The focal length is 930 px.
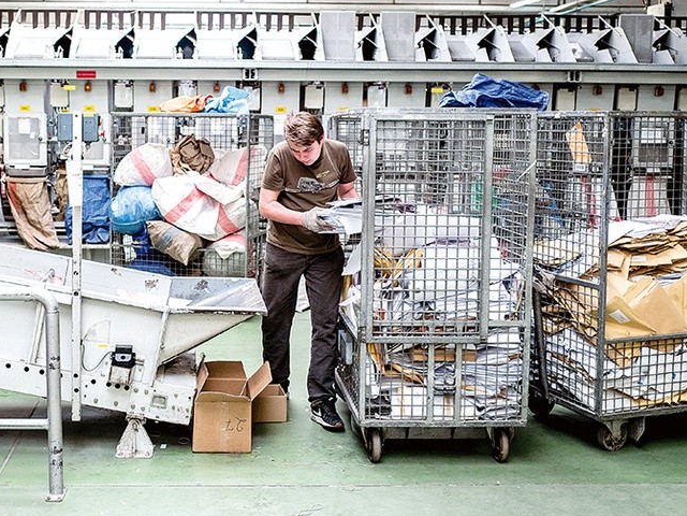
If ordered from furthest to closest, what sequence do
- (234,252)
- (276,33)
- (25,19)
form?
(25,19) → (276,33) → (234,252)

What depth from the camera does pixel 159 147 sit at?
6.24 m

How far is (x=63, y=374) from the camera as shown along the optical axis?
143 inches

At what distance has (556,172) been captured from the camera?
416 centimetres

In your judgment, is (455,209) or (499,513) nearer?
(499,513)

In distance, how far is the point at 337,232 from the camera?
3.70m

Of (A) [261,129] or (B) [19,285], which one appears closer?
(B) [19,285]

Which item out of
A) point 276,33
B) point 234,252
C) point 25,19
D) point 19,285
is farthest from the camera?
point 25,19

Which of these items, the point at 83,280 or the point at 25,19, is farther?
the point at 25,19

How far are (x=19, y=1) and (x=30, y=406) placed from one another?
46.0ft

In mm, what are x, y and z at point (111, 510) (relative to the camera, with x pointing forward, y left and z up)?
(3126, 789, -854)

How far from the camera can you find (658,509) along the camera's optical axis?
324 cm

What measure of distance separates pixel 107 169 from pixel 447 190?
14.4 feet

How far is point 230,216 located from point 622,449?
3.14 metres

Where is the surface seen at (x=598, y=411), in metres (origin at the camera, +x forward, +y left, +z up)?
(3.74, -1.03, -0.62)

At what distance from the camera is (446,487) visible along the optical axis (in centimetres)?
342

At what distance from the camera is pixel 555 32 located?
7.68 metres

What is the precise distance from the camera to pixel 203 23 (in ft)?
50.6

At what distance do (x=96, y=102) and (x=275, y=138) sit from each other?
143 centimetres

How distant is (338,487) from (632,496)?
41.9 inches

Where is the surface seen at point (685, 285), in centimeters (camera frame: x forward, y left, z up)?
(388, -142, -11)

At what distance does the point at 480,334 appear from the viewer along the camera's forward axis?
3.59 meters

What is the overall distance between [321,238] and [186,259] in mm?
2283
